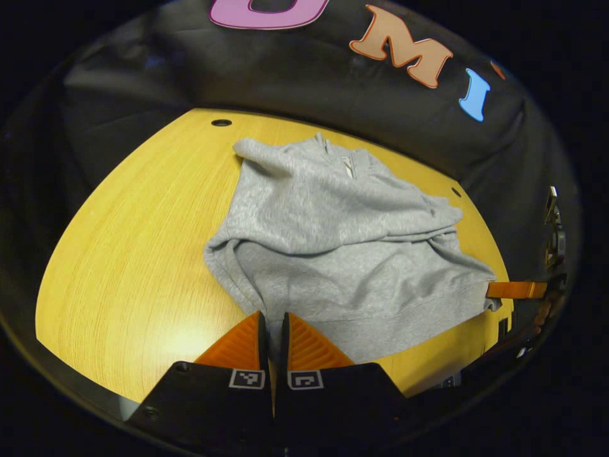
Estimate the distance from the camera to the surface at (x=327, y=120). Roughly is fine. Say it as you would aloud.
Five hundred nine millimetres
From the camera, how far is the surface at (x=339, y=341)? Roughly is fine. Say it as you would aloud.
One hundred sixty-three millimetres
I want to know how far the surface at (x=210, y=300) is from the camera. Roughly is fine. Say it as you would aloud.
One hundred seventy-five millimetres
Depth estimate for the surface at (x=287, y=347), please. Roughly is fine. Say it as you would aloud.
Ninety-five millimetres
